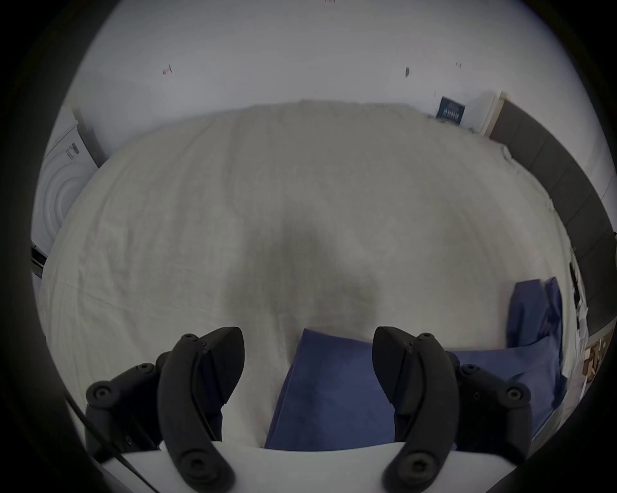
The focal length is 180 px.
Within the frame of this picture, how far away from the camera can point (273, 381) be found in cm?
12.1

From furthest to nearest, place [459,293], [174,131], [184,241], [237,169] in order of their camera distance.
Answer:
[174,131], [237,169], [184,241], [459,293]

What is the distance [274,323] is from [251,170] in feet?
0.736

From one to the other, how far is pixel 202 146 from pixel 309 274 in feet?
1.251

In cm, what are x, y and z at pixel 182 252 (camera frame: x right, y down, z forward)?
(-14.8, 0.7, 18.1)

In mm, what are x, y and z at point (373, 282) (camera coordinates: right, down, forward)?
(63, 35, 167)

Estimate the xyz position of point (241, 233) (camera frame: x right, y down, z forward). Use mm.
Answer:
(-75, -16, 195)

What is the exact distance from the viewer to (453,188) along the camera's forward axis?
252mm

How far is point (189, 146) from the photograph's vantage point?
33.5 cm

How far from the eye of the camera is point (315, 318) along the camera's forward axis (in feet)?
0.492

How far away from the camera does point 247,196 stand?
0.226m

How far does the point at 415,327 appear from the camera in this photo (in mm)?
143

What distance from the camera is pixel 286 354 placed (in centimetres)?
13.3

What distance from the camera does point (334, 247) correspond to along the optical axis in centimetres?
18.7

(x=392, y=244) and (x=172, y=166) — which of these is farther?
(x=172, y=166)

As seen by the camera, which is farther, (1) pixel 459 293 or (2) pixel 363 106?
(2) pixel 363 106

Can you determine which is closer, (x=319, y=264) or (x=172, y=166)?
(x=319, y=264)

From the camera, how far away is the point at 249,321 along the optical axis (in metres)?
0.147

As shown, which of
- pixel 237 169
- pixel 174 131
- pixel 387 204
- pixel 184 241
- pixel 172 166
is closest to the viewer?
pixel 184 241

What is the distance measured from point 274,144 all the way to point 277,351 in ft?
1.093

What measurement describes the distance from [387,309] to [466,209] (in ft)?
0.781

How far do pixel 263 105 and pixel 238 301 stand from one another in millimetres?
652
